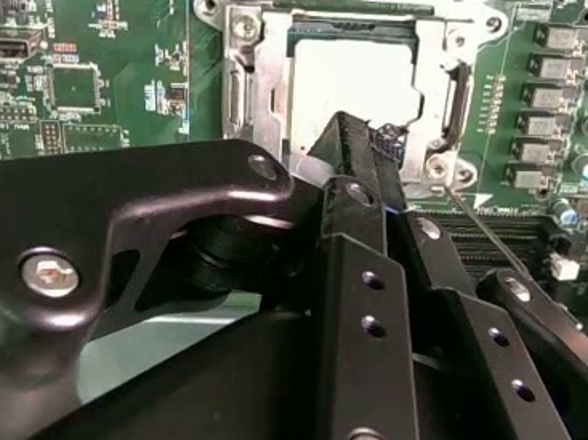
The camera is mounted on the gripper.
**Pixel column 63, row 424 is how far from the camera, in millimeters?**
66 mm

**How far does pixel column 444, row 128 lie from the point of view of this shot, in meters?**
0.220 m

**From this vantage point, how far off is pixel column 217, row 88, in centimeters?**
21.6 cm

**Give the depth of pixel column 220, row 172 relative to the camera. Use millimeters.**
106 mm

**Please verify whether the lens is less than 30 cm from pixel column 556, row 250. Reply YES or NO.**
YES

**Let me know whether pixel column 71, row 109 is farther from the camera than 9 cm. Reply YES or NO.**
YES

